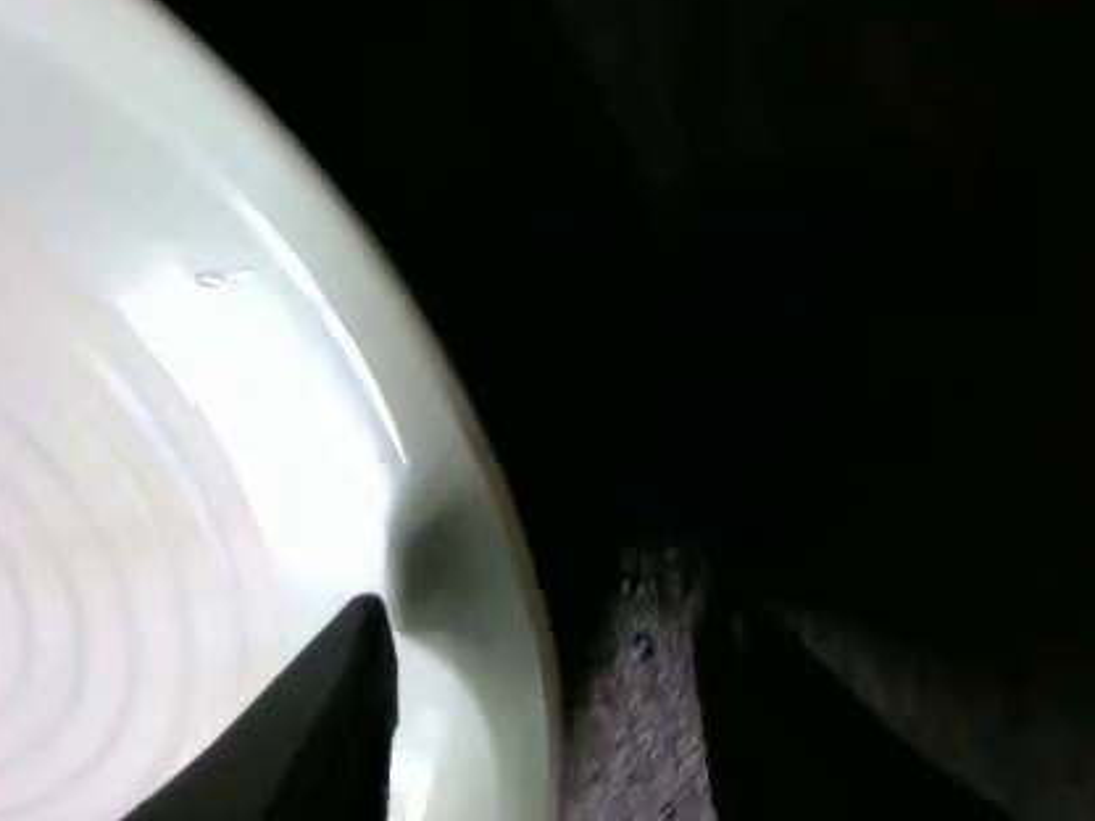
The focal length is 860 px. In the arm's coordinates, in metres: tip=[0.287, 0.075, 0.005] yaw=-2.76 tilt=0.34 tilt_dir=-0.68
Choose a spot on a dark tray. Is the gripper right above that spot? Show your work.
Dark tray: at (954, 188)
Spot straight below the gripper: (542, 601)
Gap right in the image ≈ 0.045 m
Gap up in the image ≈ 0.052 m
Image right, in the arm's axes = (cos(yaw), sin(yaw)) = (cos(-2.76), sin(-2.76)) = (-0.928, -0.372)
Image up, in the arm's axes = (-sin(yaw), cos(yaw)) = (0.372, -0.928)
Move = gap right · image right + gap up · image up = 0.045 · (-0.928, -0.372) + 0.052 · (0.372, -0.928) = (-0.022, -0.065) m
New position = tip + move = (0.287, 0.075) + (-0.022, -0.065) = (0.265, 0.010) m
Distance to move = √((-0.022)² + (-0.065)²) = 0.069 m
Lined up (within 0.02 m)? 0.069 ≥ 0.02, so no
